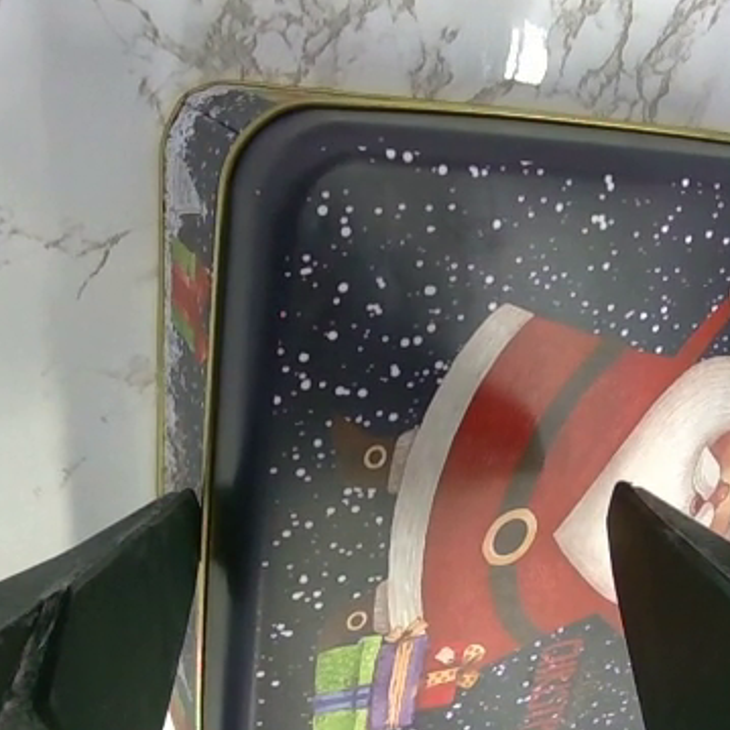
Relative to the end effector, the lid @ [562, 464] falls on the right.
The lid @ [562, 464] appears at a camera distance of 6.3 inches.
